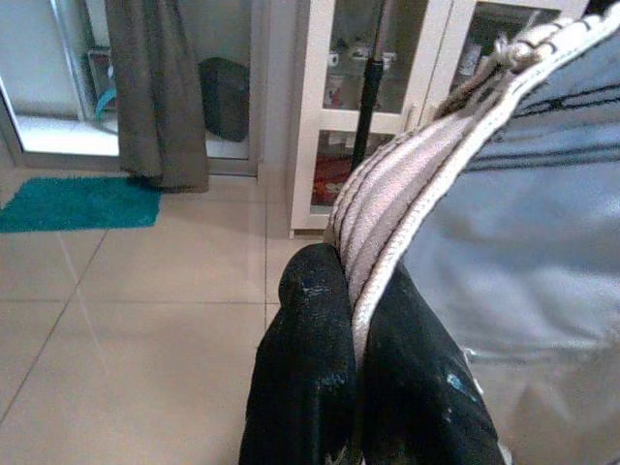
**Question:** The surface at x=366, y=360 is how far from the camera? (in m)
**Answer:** around 0.063 metres

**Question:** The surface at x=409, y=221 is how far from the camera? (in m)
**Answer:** around 0.067 metres

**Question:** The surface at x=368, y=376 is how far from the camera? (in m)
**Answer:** around 0.063 metres

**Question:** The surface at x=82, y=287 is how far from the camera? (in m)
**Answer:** around 1.065 metres

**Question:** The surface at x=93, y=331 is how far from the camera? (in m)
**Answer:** around 0.971 metres

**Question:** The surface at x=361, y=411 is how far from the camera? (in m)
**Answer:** around 0.064 metres

